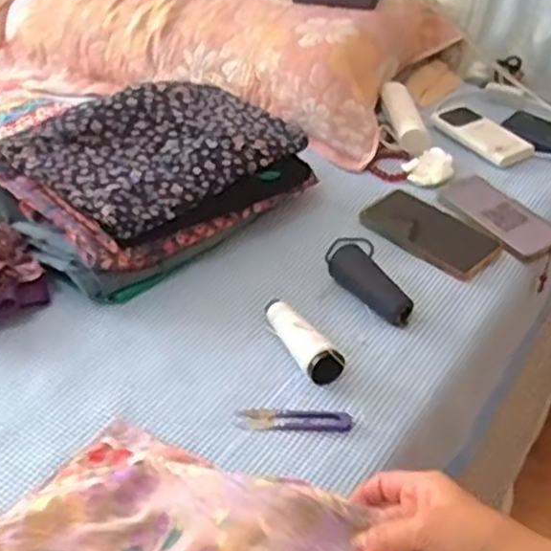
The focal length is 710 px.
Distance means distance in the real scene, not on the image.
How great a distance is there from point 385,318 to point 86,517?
347mm

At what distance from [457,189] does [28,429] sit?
58.3cm

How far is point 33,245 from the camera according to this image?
77.8cm

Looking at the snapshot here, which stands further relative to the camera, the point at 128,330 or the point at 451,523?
the point at 128,330

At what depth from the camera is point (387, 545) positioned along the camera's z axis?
16.71 inches

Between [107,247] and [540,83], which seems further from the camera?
[540,83]

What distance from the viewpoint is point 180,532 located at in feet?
1.58

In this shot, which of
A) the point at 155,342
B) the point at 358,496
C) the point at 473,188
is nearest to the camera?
the point at 358,496

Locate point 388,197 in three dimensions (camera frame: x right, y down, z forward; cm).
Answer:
(14.1, -9.6, 88.3)

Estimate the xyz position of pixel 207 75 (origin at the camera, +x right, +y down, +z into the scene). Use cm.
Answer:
(-9.5, -28.2, 105.1)

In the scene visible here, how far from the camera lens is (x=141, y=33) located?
1097 mm

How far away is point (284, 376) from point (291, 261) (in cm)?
17.4

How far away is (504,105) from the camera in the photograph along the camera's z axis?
107.5cm

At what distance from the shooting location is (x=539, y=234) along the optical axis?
0.84 m

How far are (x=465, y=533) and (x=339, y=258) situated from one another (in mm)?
400

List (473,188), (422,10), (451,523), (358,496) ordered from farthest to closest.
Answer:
(422,10) → (473,188) → (358,496) → (451,523)

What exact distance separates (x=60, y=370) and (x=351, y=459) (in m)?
0.28

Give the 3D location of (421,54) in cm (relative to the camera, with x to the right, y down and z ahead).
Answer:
(22.9, -34.4, 113.1)

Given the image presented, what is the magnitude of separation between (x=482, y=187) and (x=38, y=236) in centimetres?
53.7

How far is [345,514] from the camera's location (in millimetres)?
449

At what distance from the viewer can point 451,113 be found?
41.25 inches

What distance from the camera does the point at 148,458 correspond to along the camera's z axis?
1.829 feet

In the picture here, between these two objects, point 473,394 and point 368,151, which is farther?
point 368,151
